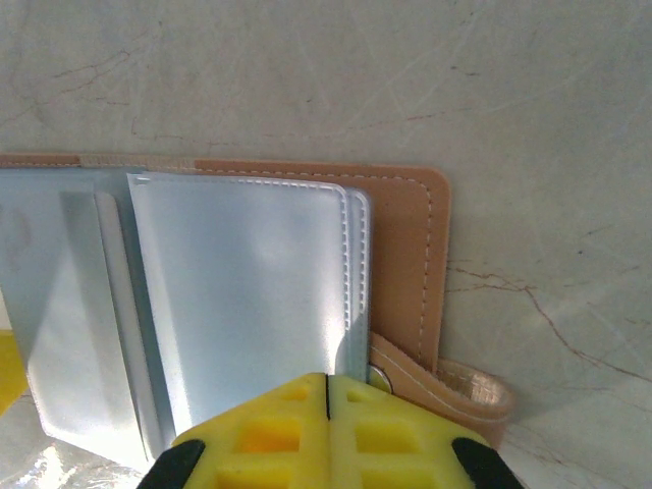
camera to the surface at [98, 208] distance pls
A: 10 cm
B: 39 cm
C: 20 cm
A: 10 cm
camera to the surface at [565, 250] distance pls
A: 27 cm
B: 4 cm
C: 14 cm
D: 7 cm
D: 7 cm
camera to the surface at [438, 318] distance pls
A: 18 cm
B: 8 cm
B: 8 cm
